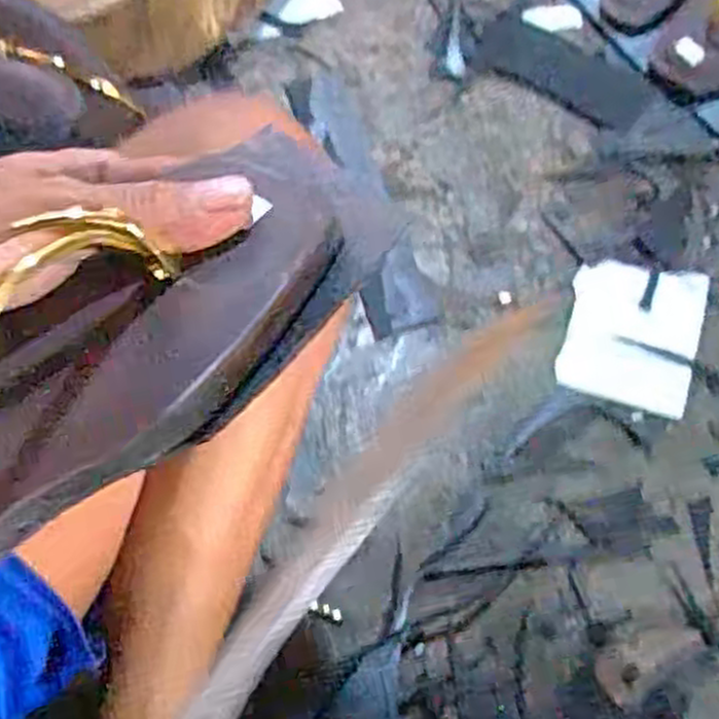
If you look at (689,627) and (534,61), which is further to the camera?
(534,61)

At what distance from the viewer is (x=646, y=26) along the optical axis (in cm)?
80.7

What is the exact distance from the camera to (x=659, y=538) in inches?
23.80

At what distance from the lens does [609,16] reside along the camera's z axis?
0.824 meters

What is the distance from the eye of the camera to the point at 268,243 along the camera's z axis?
24.9cm

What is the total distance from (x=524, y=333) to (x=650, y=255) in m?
0.132

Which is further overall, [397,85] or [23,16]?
[397,85]

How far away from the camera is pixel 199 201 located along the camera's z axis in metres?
0.250

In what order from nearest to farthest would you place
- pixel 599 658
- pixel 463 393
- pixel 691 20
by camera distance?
pixel 599 658, pixel 463 393, pixel 691 20

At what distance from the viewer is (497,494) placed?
60.5 centimetres

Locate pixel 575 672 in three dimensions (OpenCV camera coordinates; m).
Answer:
(0.150, 0.220, 0.560)

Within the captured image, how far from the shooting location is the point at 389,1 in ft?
2.790

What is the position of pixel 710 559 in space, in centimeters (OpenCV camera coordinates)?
(25.3, 14.8, 59.9)

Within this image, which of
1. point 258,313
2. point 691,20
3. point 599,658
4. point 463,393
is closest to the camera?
point 258,313

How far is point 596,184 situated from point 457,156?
4.86 inches

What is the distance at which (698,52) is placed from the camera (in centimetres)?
78.1

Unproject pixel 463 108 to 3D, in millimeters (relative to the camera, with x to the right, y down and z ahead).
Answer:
(92, -225, 786)

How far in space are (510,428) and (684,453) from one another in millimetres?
131

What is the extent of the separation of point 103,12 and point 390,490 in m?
0.464

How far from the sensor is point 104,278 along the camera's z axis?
0.847ft

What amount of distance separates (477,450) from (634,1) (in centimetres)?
47.4

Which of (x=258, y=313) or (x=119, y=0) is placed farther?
(x=119, y=0)

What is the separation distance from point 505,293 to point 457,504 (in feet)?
0.626
